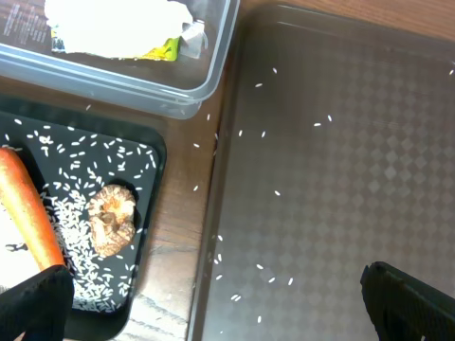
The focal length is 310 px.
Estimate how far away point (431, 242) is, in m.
0.331
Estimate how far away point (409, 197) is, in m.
0.334
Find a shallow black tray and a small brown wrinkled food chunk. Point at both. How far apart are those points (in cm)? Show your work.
Shallow black tray: pixel (347, 192), depth ≈ 32.7 cm
Small brown wrinkled food chunk: pixel (112, 203), depth ≈ 28.2 cm
Offset across the image ≈ 23.4 cm
Depth offset = 32.7 - 28.2 = 4.5 cm
Distance = sqrt(offset across the image^2 + depth offset^2) = sqrt(23.4^2 + 4.5^2) = 23.8 cm
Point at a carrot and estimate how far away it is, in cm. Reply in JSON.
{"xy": [6, 171], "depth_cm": 26.5}
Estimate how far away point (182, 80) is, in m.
0.316
